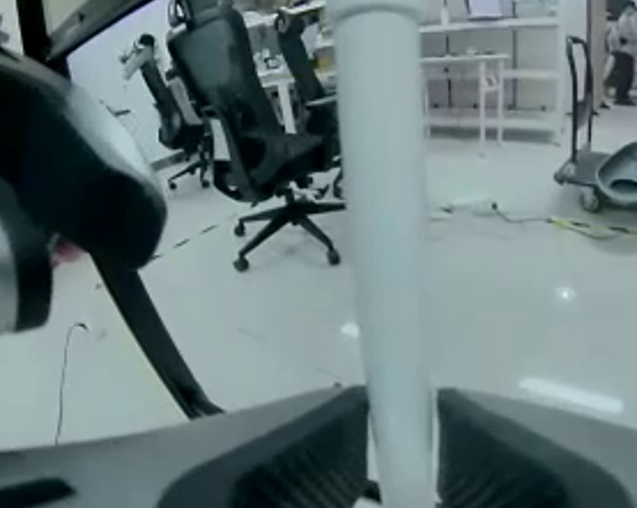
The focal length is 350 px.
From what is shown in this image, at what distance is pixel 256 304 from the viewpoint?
1392 mm

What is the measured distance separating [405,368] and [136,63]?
3545 millimetres

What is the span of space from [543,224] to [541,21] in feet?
6.266

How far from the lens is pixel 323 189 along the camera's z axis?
2109 millimetres

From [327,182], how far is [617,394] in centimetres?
191.6

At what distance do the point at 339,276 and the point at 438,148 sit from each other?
1.796 meters

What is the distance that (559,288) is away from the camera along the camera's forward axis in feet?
3.159

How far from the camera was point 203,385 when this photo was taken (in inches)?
42.54

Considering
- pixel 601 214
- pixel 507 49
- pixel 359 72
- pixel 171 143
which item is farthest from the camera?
pixel 171 143

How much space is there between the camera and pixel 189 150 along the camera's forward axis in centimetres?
328.9

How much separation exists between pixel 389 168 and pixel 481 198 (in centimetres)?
180.2

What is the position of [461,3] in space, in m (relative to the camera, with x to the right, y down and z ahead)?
(1.142, -2.168, 2.343)

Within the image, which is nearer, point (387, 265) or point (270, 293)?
point (387, 265)

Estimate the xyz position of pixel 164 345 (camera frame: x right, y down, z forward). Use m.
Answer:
(-0.192, 0.115, 0.431)

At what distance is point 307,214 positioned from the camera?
177.1cm

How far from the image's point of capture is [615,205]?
124.7 cm

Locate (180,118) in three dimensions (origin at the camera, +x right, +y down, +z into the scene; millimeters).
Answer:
(-1297, -1192, 3031)

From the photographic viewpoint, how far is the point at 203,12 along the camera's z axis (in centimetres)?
111.8

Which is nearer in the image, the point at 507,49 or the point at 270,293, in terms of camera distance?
the point at 270,293

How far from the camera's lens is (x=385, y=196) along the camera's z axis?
8.3cm

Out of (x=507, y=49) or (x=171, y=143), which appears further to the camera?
(x=171, y=143)

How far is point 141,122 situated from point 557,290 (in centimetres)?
411.0

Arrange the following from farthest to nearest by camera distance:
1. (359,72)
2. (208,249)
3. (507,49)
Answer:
1. (507,49)
2. (208,249)
3. (359,72)
